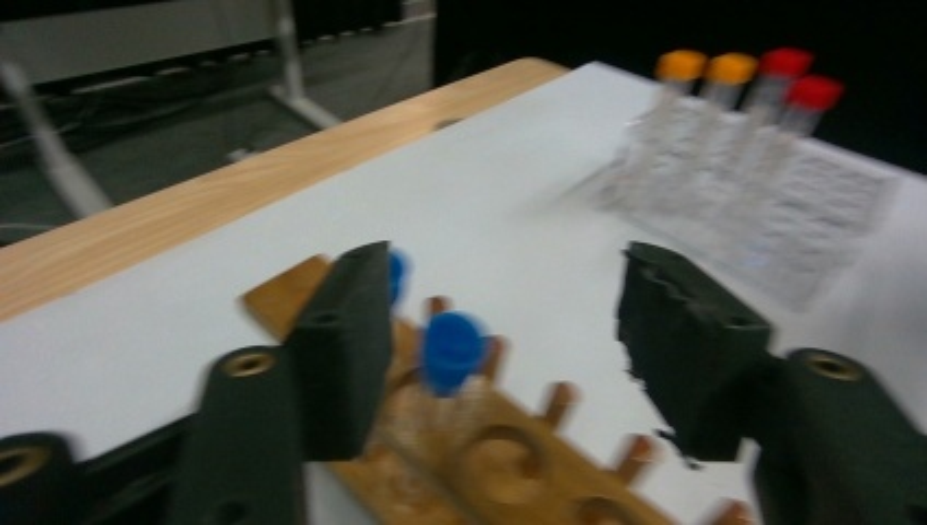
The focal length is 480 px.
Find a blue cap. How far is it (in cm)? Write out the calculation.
Location: (455, 344)
Opposite edges: (454, 313), (454, 392)
Span in pixels = 392 - 313 = 79 px
Real span ≈ 1.9 cm
Depth = focal length × real span / span in pixels = 480 × 1.9 / 79 = 11.5 cm
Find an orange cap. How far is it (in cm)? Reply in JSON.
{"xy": [681, 66], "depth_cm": 29.5}
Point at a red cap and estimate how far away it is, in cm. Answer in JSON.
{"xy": [816, 92], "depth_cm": 25.8}
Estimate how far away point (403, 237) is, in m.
0.329
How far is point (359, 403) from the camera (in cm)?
7.7
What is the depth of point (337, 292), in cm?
7.8
